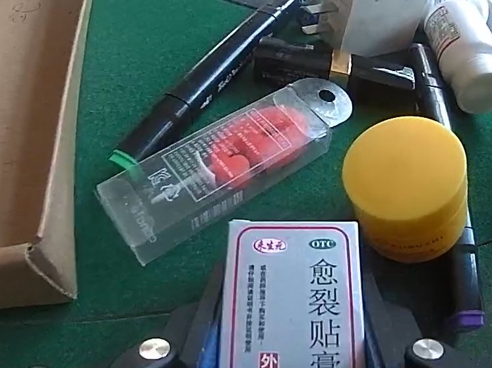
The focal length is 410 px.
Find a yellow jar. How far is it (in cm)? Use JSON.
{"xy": [404, 185], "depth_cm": 11.9}
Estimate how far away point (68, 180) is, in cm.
13.1
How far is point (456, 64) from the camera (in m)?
0.180
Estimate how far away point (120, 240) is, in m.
0.140
